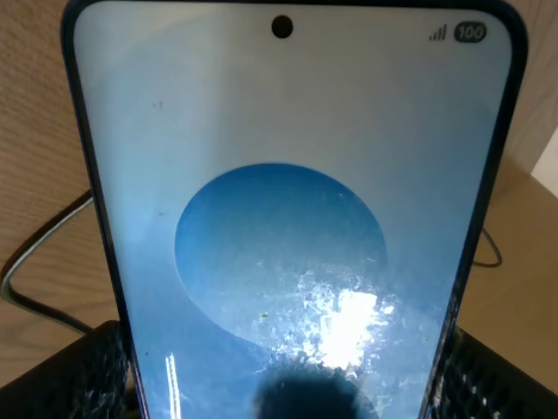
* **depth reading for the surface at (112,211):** 7.4 cm
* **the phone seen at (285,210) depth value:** 7.1 cm
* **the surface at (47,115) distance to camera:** 15.3 cm
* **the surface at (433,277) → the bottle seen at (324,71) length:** not in view
